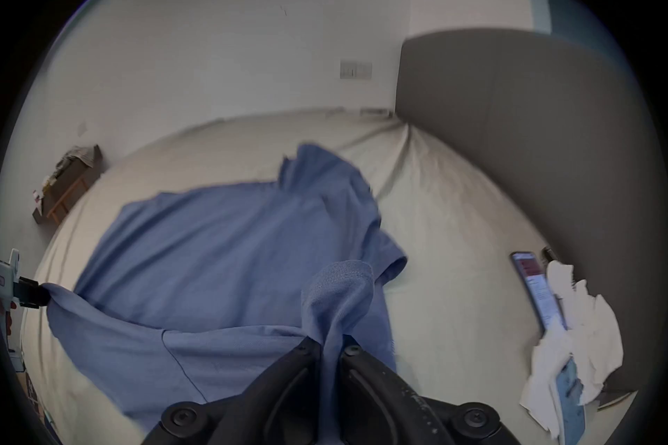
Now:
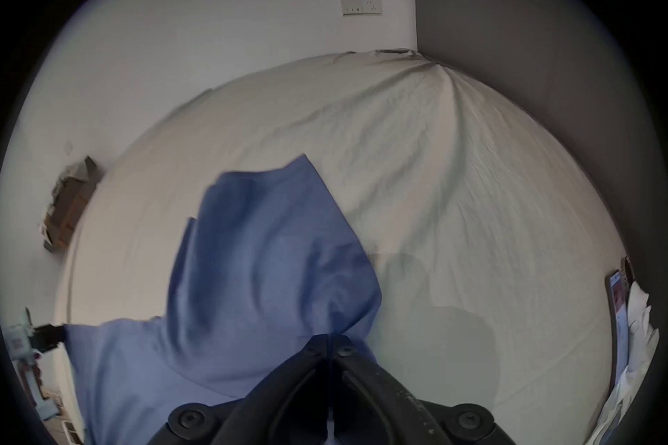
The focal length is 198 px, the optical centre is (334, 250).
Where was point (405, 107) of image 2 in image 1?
[364, 155]
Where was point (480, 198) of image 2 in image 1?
[394, 202]
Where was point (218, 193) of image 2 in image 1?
[245, 188]
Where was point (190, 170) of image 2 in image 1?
[216, 175]
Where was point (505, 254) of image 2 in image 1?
[404, 227]
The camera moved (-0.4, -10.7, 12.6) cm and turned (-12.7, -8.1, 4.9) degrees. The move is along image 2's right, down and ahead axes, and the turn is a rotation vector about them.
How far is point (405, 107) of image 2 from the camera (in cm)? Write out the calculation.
Same point in image 1: (364, 155)
Lens distortion: too large to triangulate
Depth: about 24.1 cm
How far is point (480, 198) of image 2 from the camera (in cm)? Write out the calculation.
Same point in image 1: (394, 202)
Lens distortion: too large to triangulate
Depth: about 14.9 cm
